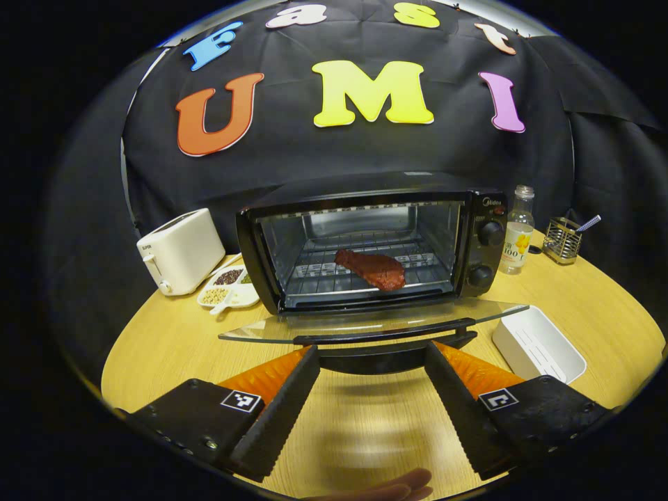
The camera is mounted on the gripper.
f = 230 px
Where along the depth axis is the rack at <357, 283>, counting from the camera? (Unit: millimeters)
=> 321 mm from the camera.
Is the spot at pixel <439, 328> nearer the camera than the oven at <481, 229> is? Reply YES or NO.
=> YES
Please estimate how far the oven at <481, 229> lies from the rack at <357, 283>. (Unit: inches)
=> Estimated: 7.5 in.
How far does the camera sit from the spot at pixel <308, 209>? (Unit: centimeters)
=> 22.8 cm or so.
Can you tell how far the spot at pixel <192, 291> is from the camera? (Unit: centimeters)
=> The camera is 41.4 cm from the spot at pixel <192, 291>.
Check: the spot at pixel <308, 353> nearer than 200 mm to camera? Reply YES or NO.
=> YES
